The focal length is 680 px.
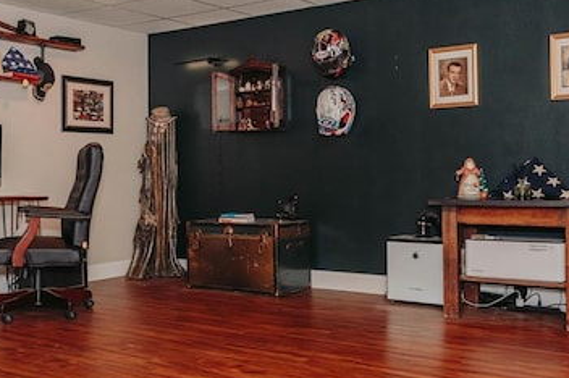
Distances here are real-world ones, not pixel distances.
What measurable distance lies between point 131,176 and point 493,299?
3926 millimetres

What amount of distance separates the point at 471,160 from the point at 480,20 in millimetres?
1186

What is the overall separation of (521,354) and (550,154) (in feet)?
6.18

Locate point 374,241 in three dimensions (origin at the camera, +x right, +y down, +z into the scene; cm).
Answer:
(78, 46, 605)

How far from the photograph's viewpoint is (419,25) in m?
5.81

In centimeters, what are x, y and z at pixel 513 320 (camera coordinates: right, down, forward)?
(160, 92, 489)

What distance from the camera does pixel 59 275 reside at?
5741 millimetres

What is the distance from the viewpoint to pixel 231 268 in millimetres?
6121

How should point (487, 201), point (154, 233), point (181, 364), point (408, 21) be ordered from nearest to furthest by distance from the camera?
point (181, 364), point (487, 201), point (408, 21), point (154, 233)

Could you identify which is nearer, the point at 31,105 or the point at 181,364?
the point at 181,364

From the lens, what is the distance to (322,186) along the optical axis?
6345mm

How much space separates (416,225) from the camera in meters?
5.81

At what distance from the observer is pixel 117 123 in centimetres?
715

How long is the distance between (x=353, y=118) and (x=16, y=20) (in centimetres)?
320

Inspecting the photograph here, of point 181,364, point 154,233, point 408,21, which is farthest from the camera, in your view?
point 154,233

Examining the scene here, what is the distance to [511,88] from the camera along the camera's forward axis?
17.7 ft

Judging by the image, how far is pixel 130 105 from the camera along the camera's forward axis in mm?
7310

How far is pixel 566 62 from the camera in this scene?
5.15 meters

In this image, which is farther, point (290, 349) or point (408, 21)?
point (408, 21)

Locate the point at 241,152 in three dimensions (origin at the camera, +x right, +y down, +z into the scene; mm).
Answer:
(-434, -366, 6863)

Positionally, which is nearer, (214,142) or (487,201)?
(487,201)

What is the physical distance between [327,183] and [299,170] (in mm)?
321

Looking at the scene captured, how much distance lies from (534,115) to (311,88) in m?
2.02
